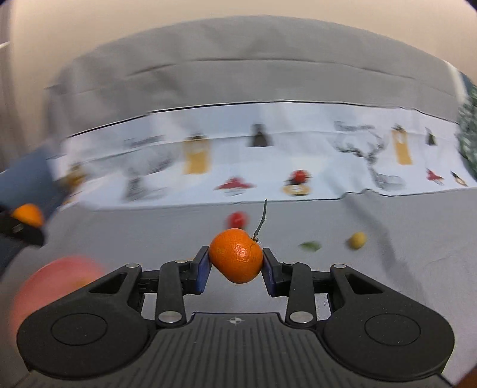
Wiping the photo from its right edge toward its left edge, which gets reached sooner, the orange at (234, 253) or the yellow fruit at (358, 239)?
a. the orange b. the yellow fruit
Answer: b
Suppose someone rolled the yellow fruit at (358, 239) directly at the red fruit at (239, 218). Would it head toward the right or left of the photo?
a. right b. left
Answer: b
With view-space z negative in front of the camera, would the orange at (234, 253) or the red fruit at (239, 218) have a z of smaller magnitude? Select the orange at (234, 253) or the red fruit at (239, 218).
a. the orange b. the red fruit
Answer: a
